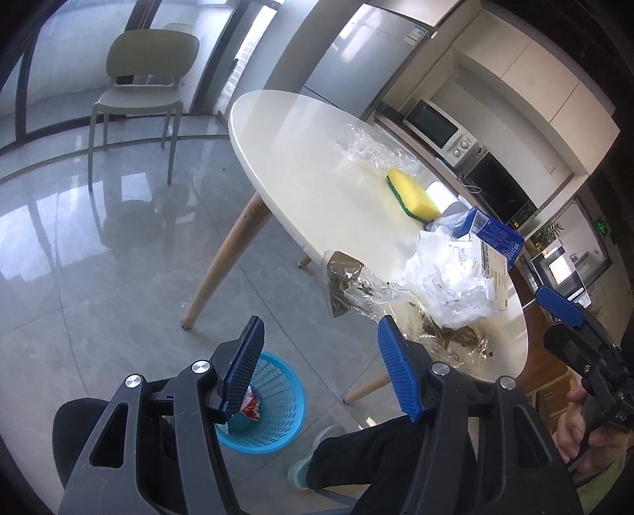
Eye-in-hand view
<question>For this image, determine the depth of point x=443, y=220. Reply in plain English.</question>
<answer>28.8 cm or so.</answer>
<question>How far away does the worktop at x=317, y=166 sit from the point where this was shot? Reply in plain English.</question>
<answer>Estimated at 25.1 cm.</answer>
<question>I'd like to know which is nearer the camera: point x=141, y=318 or point x=525, y=224. Reply in plain English.</question>
<answer>Point x=141, y=318, I think.</answer>
<question>Which is further off, point x=335, y=439 or point x=287, y=56? Reply in plain English.</question>
<answer>Point x=287, y=56 is further.</answer>
<question>Tell me the distance from the viewpoint to point x=514, y=227. Reply in plain English.</question>
<answer>Roughly 102.9 cm from the viewpoint.</answer>
